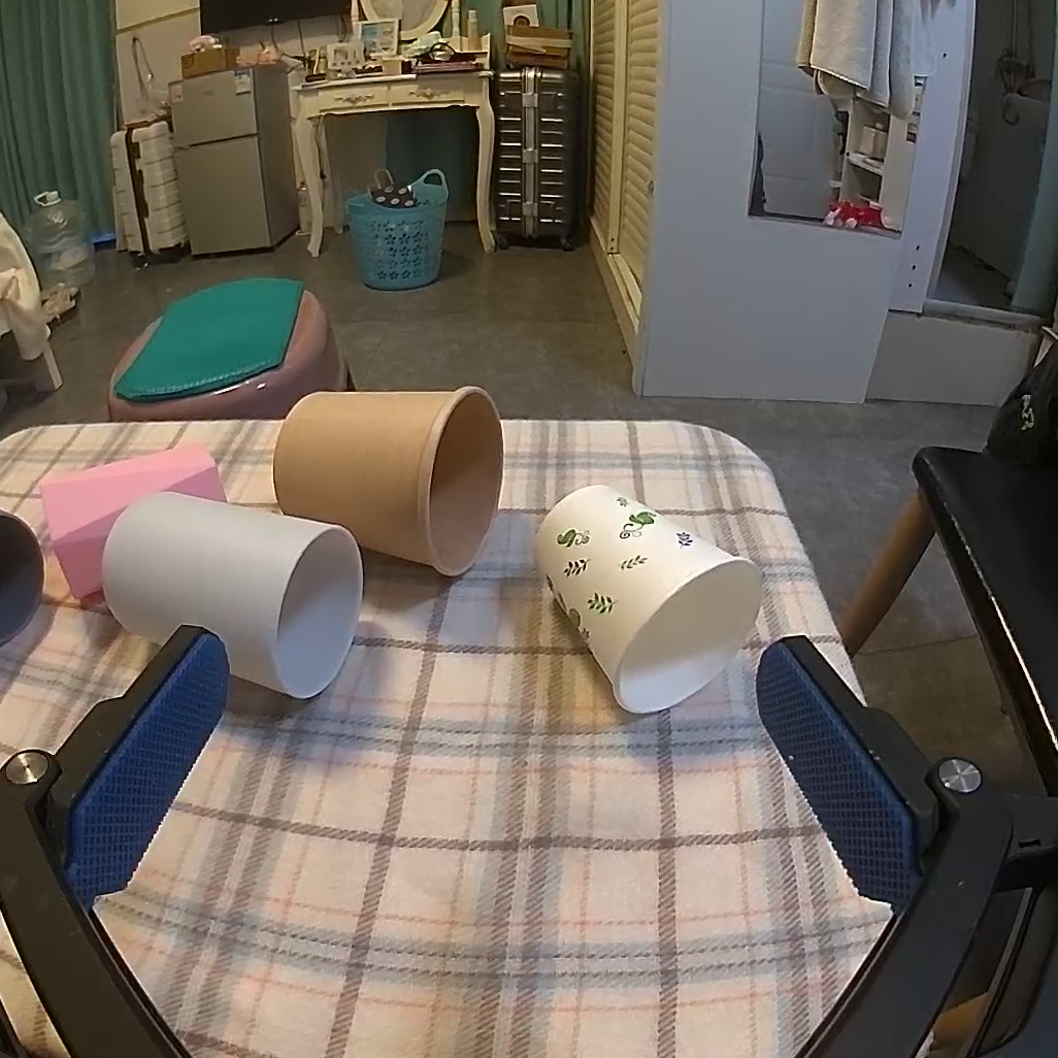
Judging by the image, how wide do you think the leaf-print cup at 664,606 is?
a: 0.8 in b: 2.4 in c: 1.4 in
b
